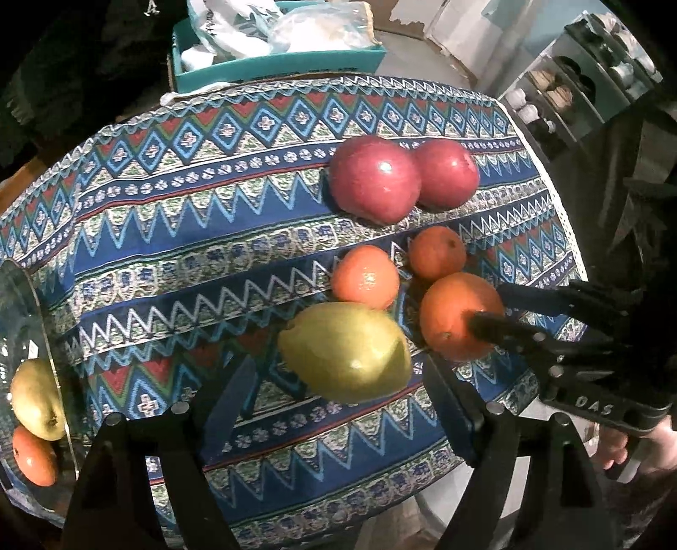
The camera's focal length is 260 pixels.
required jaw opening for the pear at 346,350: 6.8 centimeters
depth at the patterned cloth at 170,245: 16.3 centimeters
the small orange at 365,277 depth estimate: 16.4 centimeters
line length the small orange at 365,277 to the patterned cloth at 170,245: 14.4 centimeters
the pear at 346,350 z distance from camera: 12.7 centimeters
